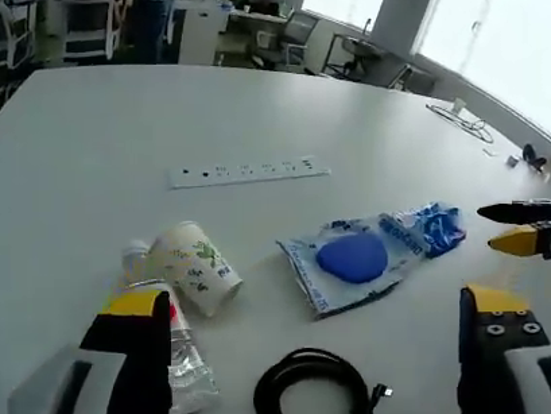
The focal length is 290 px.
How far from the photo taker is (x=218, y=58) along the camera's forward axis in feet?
11.175

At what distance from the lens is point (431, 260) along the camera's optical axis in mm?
403

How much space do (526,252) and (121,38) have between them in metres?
2.959

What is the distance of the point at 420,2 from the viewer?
1.974m

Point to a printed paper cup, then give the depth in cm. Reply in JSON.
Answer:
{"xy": [197, 267], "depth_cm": 25.3}

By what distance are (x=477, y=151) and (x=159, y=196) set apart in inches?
43.41

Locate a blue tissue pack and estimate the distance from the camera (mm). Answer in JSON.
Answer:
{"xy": [429, 227], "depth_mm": 427}

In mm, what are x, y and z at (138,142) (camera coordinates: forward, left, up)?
(463, 253, 108)

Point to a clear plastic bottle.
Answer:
(175, 352)

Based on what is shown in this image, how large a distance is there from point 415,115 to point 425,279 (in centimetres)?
87.9

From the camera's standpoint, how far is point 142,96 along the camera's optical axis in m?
0.595

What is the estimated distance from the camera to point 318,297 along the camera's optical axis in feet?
1.016

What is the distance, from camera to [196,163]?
459 mm

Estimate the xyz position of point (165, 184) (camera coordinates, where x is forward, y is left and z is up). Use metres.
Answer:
(0.405, 0.167, 0.030)

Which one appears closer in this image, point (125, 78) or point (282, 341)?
point (282, 341)

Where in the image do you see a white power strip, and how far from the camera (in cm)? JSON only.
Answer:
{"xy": [249, 171], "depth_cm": 47.6}

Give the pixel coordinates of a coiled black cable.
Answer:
(313, 398)

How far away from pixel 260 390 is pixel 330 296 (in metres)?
0.142

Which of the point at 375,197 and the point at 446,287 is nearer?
the point at 446,287

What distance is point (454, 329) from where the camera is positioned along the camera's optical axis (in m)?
0.306

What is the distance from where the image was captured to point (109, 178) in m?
0.381

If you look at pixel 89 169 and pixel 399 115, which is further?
pixel 399 115
